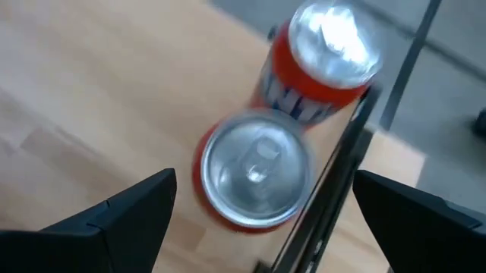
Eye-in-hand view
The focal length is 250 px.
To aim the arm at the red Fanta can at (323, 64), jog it 3.0 cm right and 4.6 cm up.
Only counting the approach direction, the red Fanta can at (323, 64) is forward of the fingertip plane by 4.4 cm.
